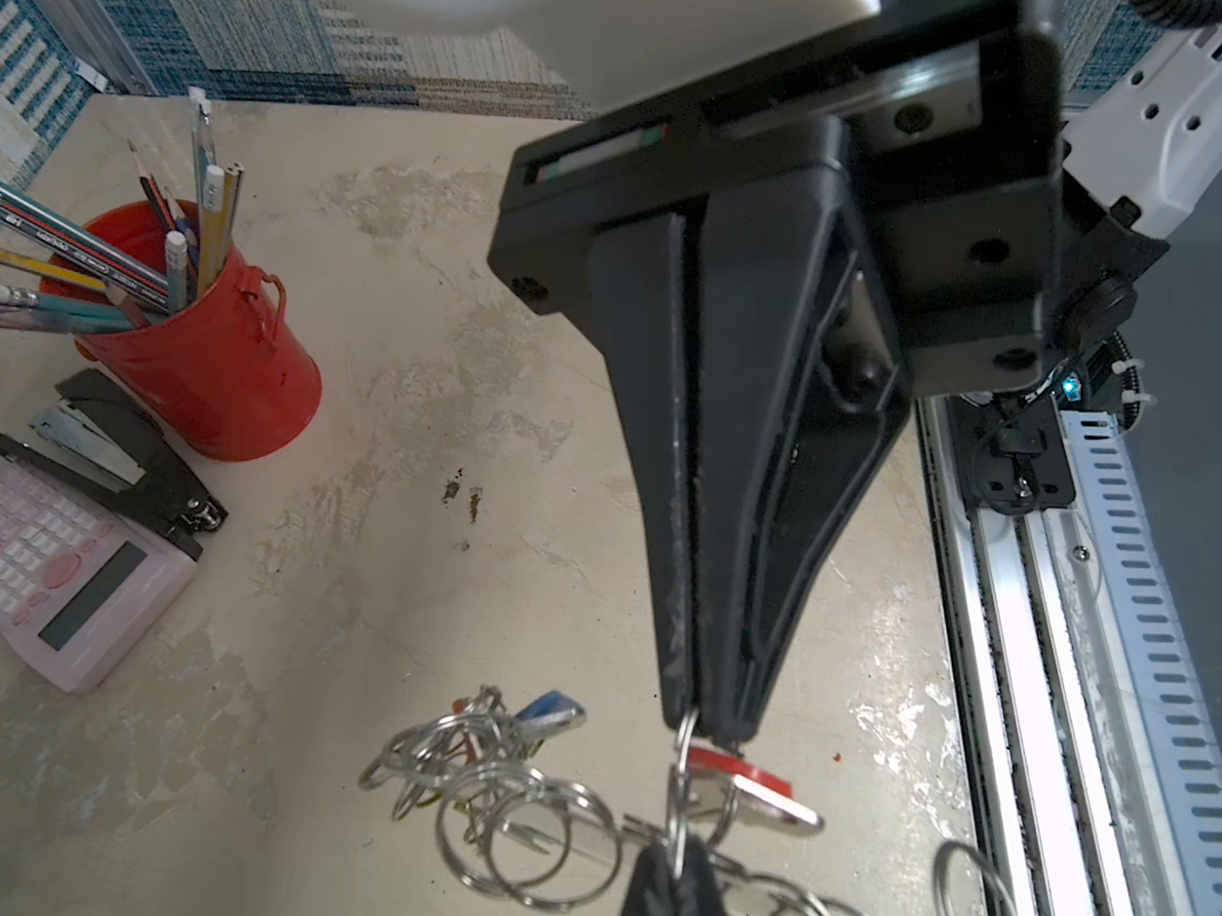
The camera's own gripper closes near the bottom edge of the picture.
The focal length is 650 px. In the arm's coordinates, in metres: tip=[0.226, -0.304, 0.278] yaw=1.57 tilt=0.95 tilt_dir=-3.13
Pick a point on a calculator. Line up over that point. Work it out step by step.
Calculator: at (65, 573)
Going straight down, the gripper lands at: (672, 872)
Offset right in the image ≈ -0.344 m
Offset up in the image ≈ 0.144 m
Image right, in the arm's axes = (cos(yaw), sin(yaw)) = (cos(1.57), sin(1.57)) = (0.001, 1.000)
Image up, in the arm's axes = (-sin(yaw), cos(yaw)) = (-1.000, 0.001)
Move = offset right × image right + offset up × image up = -0.344 × (0.001, 1.000) + 0.144 × (-1.000, 0.001) = (-0.144, -0.344) m
Goal = tip + move = (0.226, -0.304) + (-0.144, -0.344) = (0.082, -0.648) m
Length of the move = √((-0.144)² + (-0.344)²) = 0.373 m
Lined up to begin with (within 0.02 m)? 0.373 ≥ 0.02, so no
